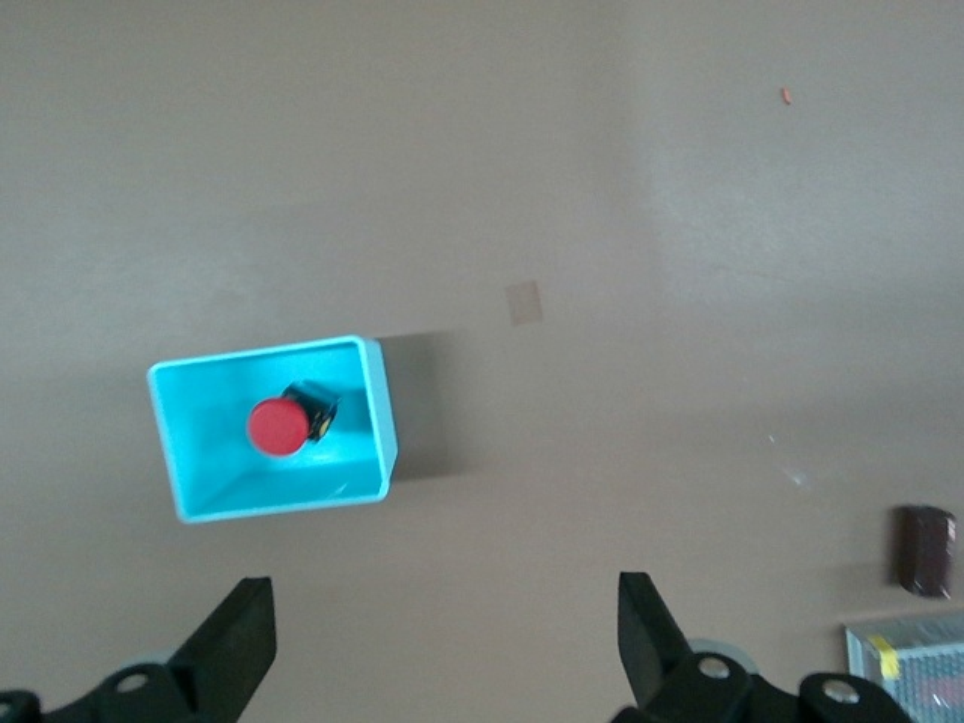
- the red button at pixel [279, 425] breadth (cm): 3.9
